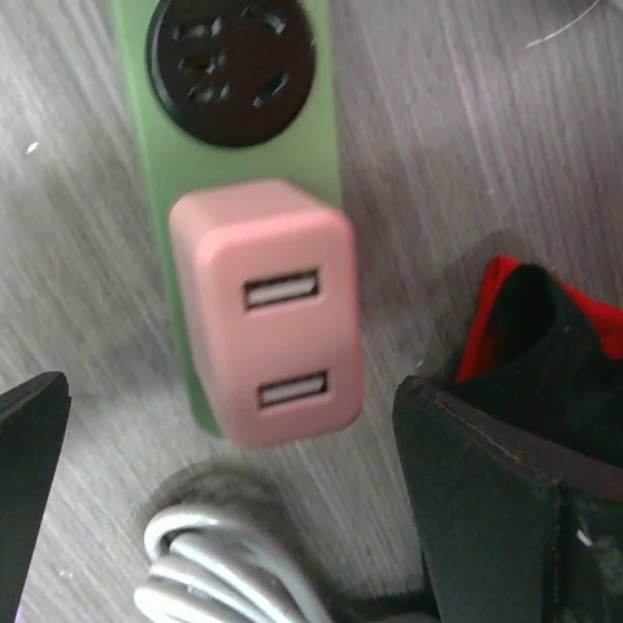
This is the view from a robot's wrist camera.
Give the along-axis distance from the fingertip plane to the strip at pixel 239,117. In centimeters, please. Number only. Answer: 3
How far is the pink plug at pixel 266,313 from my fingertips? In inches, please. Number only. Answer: 3
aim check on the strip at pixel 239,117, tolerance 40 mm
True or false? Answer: false
